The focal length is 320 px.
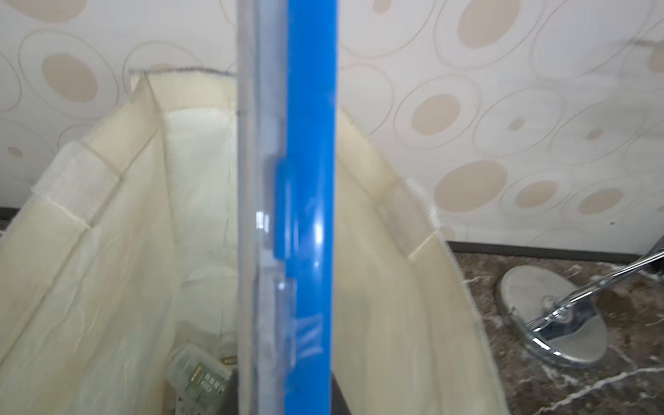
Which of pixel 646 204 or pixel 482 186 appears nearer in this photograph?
pixel 482 186

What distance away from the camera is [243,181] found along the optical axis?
0.175 feet

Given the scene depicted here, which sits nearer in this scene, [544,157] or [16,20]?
[16,20]

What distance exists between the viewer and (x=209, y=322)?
39.0cm

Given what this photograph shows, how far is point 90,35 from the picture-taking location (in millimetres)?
299

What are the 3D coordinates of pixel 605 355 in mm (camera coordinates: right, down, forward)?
(377, 195, 527)

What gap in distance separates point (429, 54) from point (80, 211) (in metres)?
0.36

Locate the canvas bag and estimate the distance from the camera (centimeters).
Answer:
(82, 176), 15.6 centimeters

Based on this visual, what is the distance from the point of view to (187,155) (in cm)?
25.7

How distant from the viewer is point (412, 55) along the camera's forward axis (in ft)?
1.23

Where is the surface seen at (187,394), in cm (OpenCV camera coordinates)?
(-15.8, 19.2, 33.2)

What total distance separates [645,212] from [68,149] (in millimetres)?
808

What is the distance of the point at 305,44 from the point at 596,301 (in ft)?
2.29

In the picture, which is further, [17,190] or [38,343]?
[17,190]

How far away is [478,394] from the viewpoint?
0.16 m

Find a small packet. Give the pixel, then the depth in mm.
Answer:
(201, 377), 344 mm

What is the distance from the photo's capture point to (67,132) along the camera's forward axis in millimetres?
370

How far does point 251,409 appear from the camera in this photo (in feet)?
0.18

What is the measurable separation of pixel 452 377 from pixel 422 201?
3.41 inches
